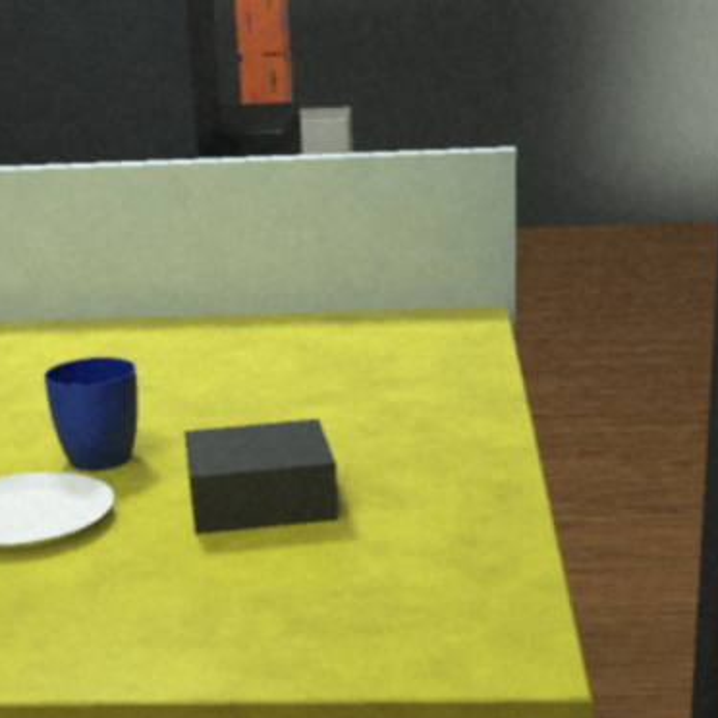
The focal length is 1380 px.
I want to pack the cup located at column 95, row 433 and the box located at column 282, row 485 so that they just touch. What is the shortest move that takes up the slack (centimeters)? 7.5 cm
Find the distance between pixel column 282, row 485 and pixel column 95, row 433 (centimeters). 21.9 cm
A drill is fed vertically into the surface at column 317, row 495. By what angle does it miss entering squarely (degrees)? 90 degrees
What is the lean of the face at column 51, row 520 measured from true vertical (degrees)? 90 degrees
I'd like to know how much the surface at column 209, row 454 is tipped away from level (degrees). 0 degrees
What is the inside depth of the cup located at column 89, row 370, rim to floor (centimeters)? 8.5 cm
